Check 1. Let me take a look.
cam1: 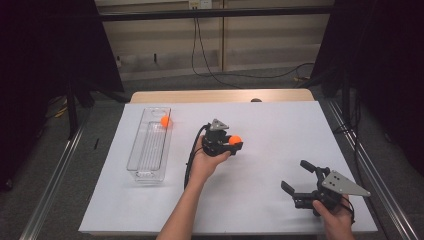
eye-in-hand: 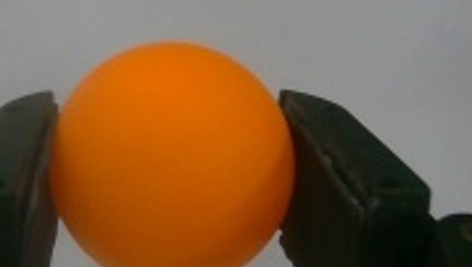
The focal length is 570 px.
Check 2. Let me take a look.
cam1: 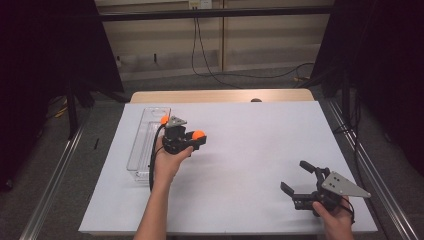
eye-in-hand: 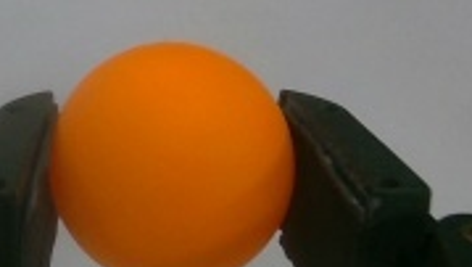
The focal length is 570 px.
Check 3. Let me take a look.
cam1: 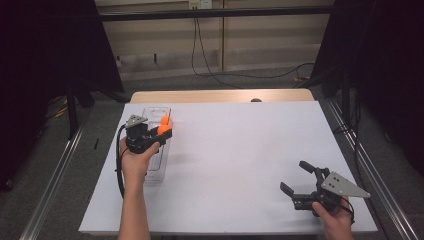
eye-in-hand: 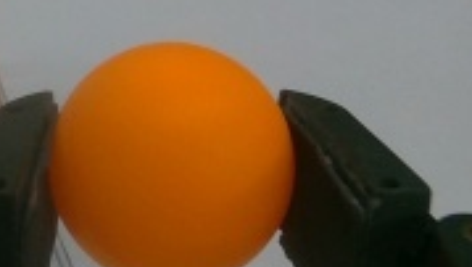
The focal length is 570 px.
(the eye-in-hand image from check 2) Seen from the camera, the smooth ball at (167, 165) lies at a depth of 73 millimeters.
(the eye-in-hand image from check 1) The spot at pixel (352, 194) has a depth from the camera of 76 millimeters.
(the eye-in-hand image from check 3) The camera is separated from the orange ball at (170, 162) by 72 millimeters.
